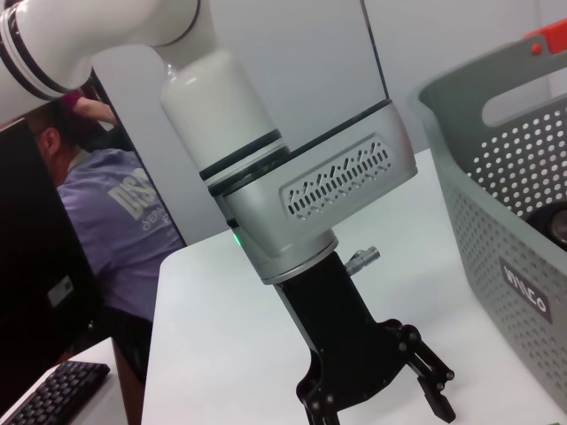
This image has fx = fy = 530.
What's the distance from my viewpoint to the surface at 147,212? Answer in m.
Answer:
From the viewpoint of this photo, the surface at 147,212 is 1.246 meters away.
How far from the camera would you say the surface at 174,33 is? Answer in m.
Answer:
From where the picture was taken, the surface at 174,33 is about 0.333 meters away.
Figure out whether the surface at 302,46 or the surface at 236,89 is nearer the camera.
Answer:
Weighing the surface at 236,89 against the surface at 302,46 for camera distance, the nearer is the surface at 236,89.
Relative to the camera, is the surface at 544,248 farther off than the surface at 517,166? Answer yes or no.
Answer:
No.
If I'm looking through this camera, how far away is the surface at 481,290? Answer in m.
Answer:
From the lens, the surface at 481,290 is about 0.443 meters away.
